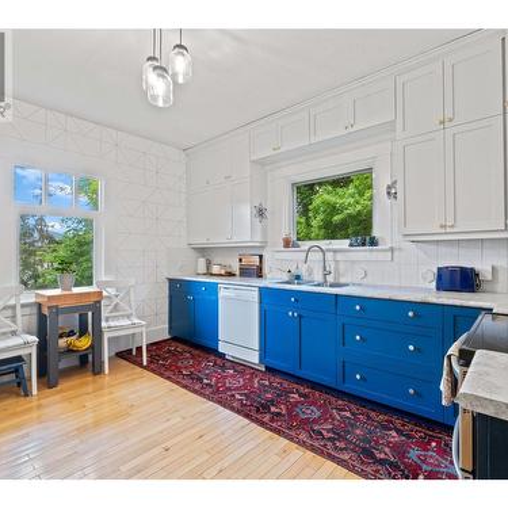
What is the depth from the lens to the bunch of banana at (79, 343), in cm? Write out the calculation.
Edges: (67, 346), (91, 339)
Real span across the line of sight ≈ 23.8 cm
Span in the image = √((91 - 67)² + (346 - 339)²) = 25 px
Focal length ≈ 310 px
Depth = focal length · real span / span in the image = 310 · 23.8 / 25 = 295.1 cm
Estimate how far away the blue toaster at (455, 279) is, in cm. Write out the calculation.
Edges: (435, 278), (481, 280)
Real span across the line of sight ≈ 33.2 cm
Span in the image = √((481 - 435)² + (280 - 278)²) = 46 px
Depth = focal length · real span / span in the image = 310 · 33.2 / 46 = 223.7 cm
